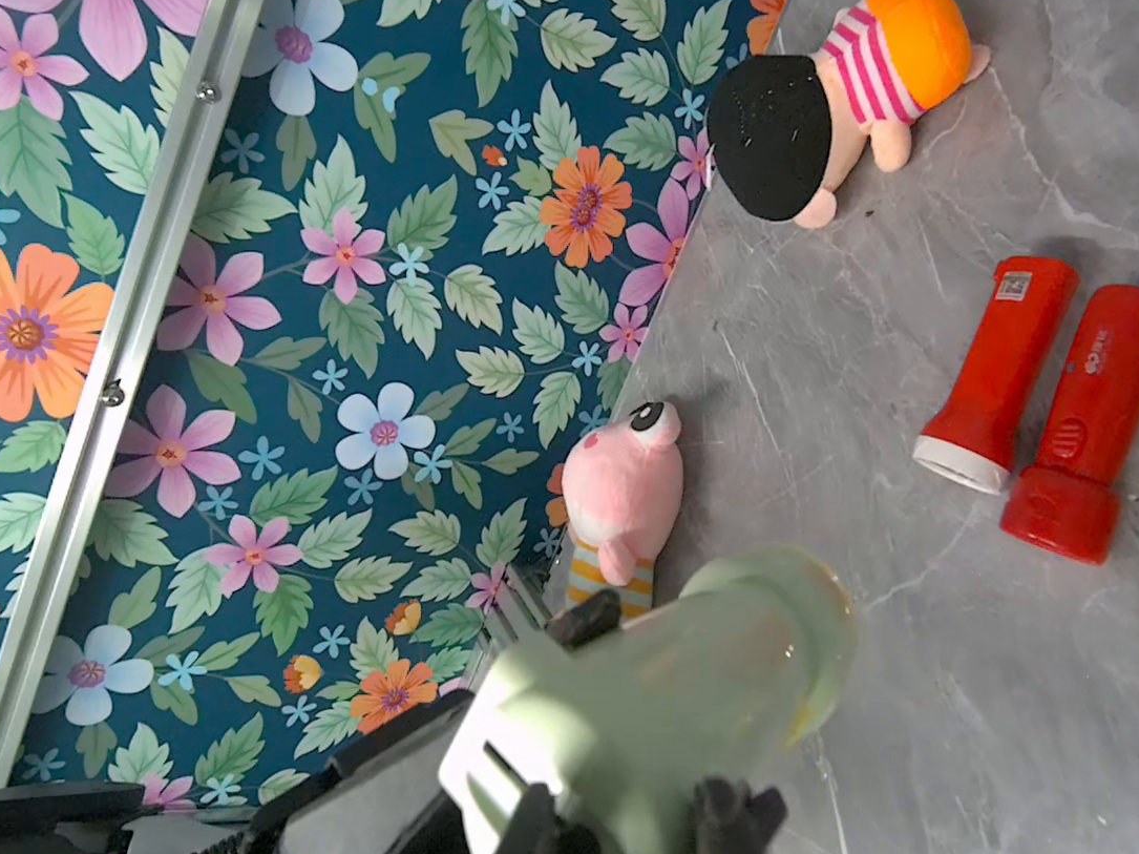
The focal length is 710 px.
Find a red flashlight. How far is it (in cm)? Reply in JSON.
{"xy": [1063, 506], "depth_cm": 31.4}
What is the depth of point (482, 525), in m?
0.713
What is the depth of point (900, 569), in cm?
41.0
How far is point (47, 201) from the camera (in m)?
0.454
